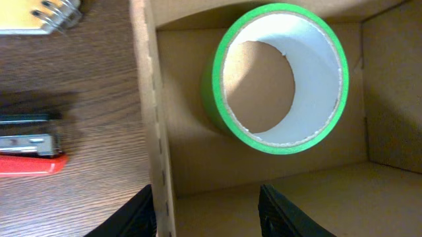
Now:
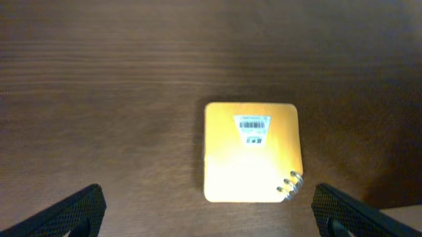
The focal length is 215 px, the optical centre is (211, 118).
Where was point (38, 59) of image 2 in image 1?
out of view
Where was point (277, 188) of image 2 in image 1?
[32, 12]
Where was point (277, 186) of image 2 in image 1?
[32, 9]
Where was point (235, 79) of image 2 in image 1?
out of view
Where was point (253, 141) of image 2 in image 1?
out of view
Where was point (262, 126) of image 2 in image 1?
out of view
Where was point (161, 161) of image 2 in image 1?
out of view
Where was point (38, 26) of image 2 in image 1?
out of view
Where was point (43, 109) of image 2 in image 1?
out of view
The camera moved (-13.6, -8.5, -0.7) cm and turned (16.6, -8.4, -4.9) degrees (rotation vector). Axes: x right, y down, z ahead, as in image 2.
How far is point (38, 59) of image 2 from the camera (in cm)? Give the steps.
Same point in image 1: out of view, so can't triangulate
Estimated depth ≈ 19.7 cm
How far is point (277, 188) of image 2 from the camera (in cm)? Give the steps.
Same point in image 1: (32, 12)
Lens distortion: small
With the camera's turn undone = (32, 12) rotated by (-16.6, 8.4, 4.9) degrees = (98, 77)
Parallax in x = 98 - 277 = -179 px
Pixels from centre = 98 - 211 = -113 px
Depth = (focal length × move right - pixels from centre × move ahead) / parallax = (215 × (-13.6) - (-113) × (-0.7)) / (-179) = (-2924 - 79.1) / (-179) = -3003.1 / (-179) = 16.8 cm
